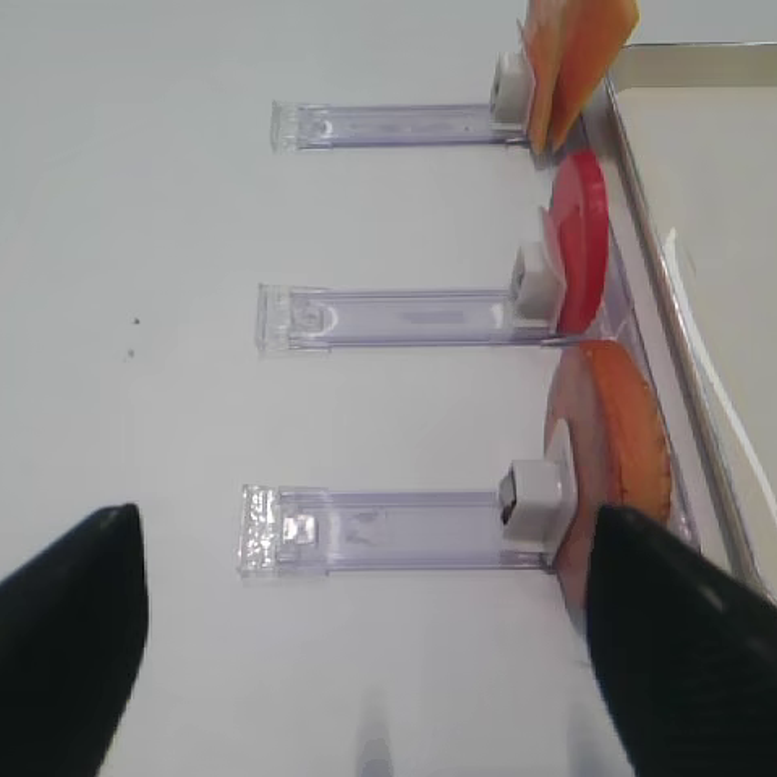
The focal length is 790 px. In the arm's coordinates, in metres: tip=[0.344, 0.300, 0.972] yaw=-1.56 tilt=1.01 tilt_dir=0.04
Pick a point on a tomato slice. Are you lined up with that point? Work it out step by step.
Tomato slice: pixel (577, 214)
Spot straight below the gripper: (388, 767)
Error right in the image ≈ 0.090 m
Error up in the image ≈ 0.204 m
Image right, in the arm's axes = (cos(yaw), sin(yaw)) = (cos(-1.56), sin(-1.56)) = (0.011, -1.000)
Image up, in the arm's axes = (-sin(yaw), cos(yaw)) = (1.000, 0.011)
Move = error right × image right + error up × image up = 0.090 × (0.011, -1.000) + 0.204 × (1.000, 0.011) = (0.205, -0.088) m
Goal = tip + move = (0.344, 0.300) + (0.205, -0.088) = (0.549, 0.212) m
Distance to move = √(0.205² + (-0.088)²) = 0.223 m
Lined up (within 0.02 m)? 0.223 ≥ 0.02, so no
